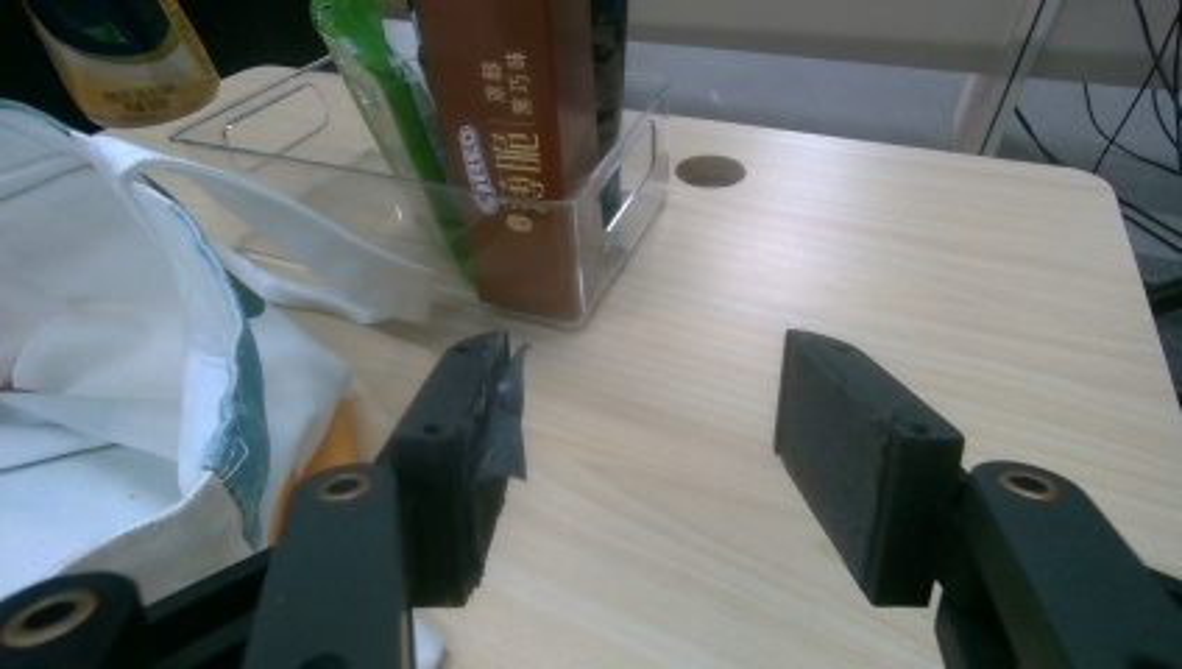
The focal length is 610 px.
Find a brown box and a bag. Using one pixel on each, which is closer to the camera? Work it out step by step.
Brown box: at (505, 48), depth ≈ 22.5 cm
Bag: at (104, 347), depth ≈ 30.8 cm
Comparison: 22.5 < 30.8
Closer: brown box
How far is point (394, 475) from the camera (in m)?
0.071
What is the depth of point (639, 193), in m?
0.348
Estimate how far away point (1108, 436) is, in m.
0.249
